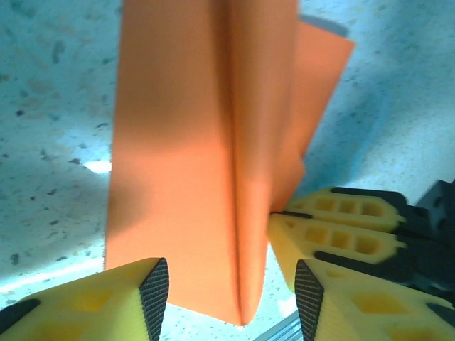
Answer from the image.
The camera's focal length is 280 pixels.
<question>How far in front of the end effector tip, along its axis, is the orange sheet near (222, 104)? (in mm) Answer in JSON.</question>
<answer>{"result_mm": 31}</answer>
